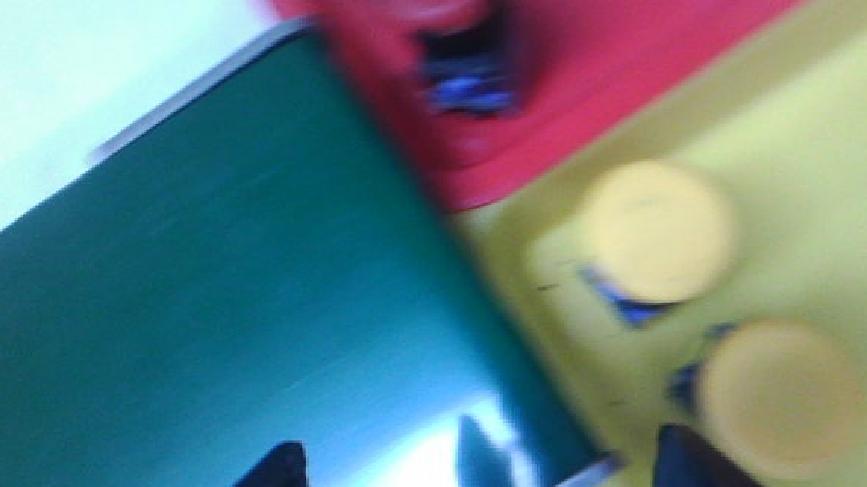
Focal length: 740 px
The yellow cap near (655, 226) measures 3.8 cm across.
